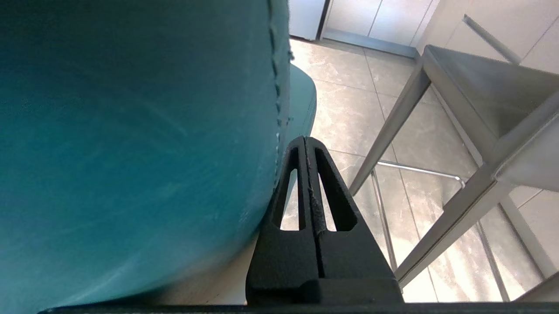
the surface at (x=328, y=90) depth value - 1.6m
the surface at (x=484, y=43) camera range - 1.5m
farther target (the surface at (x=497, y=86), the surface at (x=420, y=211)) - the surface at (x=420, y=211)
the surface at (x=377, y=168) vs the surface at (x=353, y=119) nearer - the surface at (x=377, y=168)
the surface at (x=377, y=168) → the surface at (x=500, y=22) length - 1.0m
distance from camera to the surface at (x=500, y=22) - 1.4m
the surface at (x=420, y=211) distance from the surface at (x=353, y=119) - 0.6m
